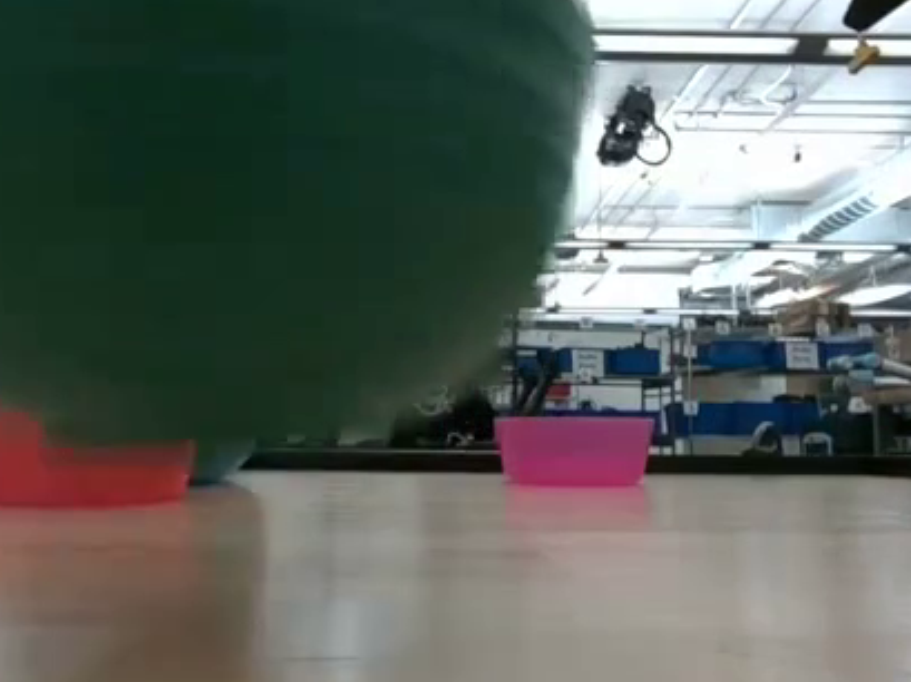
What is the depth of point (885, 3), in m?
0.33
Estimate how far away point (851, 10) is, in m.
0.34
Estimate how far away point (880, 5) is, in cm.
33.0
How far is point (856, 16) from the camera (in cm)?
33.5
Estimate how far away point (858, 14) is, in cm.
33.5
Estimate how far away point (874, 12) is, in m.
0.33
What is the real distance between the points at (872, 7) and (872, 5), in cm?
0.1
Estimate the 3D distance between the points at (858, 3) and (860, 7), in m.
0.002
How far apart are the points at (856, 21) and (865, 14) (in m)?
0.004
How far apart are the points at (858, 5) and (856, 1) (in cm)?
0.2
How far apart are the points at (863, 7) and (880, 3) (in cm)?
0.7
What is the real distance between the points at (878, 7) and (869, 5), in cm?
0.4
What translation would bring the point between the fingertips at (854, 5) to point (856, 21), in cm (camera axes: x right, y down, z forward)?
1.0, 0.0, 1.5
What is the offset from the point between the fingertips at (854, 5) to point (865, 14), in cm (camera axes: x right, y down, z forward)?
1.3, -0.2, 1.3
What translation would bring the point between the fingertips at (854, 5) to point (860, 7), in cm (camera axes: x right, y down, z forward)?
1.1, -0.6, 1.4
